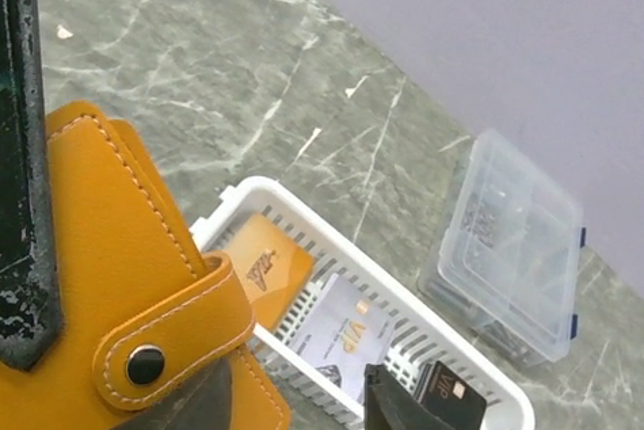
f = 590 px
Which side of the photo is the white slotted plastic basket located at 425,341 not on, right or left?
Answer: left
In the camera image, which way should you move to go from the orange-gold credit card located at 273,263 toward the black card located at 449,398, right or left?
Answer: right
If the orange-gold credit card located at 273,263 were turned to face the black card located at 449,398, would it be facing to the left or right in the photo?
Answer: right
